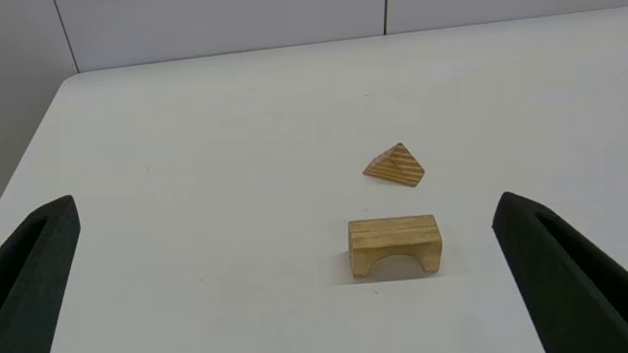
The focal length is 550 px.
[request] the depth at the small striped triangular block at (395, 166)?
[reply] Maybe 48.8 centimeters.
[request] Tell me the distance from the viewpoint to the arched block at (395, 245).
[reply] 37.8 centimeters, roughly.
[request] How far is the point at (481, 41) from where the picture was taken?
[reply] Somewhere near 71.3 centimeters.
